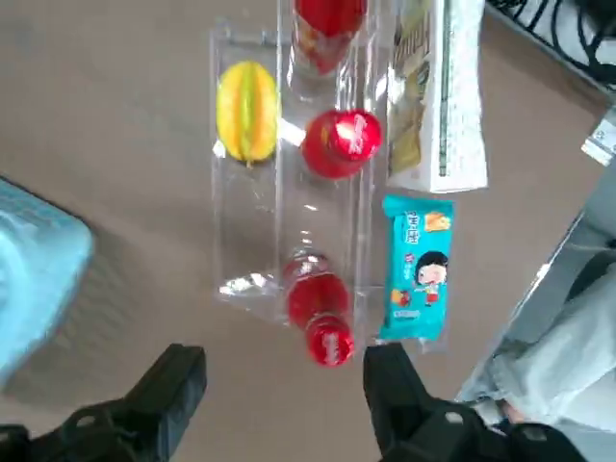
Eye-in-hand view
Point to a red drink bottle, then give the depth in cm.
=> [322, 312], 24.7 cm
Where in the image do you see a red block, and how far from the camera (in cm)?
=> no red block in view
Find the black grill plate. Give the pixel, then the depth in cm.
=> black grill plate not visible
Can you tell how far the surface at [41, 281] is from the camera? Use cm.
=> 32.3
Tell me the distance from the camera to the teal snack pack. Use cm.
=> 29.6
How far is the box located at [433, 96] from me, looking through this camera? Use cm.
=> 21.7
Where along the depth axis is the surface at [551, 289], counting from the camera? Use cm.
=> 92.7
